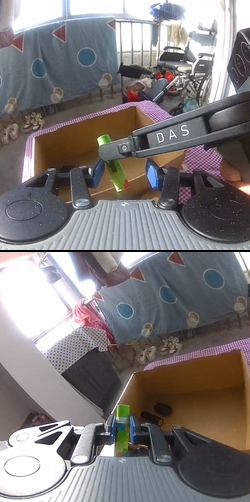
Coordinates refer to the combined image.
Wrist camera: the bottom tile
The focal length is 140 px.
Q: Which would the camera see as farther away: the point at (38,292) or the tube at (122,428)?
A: the point at (38,292)
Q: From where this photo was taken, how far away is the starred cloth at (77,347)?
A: roughly 115.9 centimetres
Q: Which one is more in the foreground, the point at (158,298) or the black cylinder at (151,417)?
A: the black cylinder at (151,417)
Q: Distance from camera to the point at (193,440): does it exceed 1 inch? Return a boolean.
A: true
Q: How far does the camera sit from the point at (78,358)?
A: roughly 114.7 centimetres
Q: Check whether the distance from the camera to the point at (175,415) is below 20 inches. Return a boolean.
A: true
